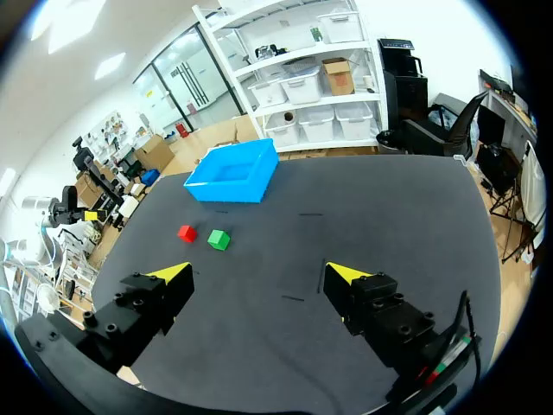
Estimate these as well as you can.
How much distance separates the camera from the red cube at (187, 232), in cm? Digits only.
40.6
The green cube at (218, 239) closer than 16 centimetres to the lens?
No
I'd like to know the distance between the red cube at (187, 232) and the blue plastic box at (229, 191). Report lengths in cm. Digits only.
14.1
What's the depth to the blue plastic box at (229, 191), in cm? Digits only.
42.2
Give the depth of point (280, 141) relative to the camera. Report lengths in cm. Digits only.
163.8
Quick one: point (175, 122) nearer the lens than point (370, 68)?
No
